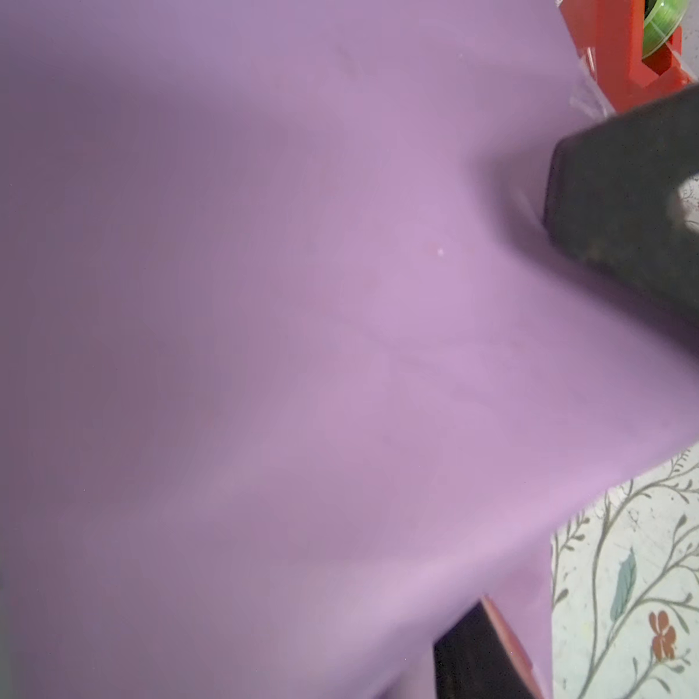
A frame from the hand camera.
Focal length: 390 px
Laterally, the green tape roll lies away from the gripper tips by 17.3 cm right.
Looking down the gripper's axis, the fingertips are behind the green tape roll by 24.8 cm.
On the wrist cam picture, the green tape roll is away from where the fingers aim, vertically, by 14.6 cm up.
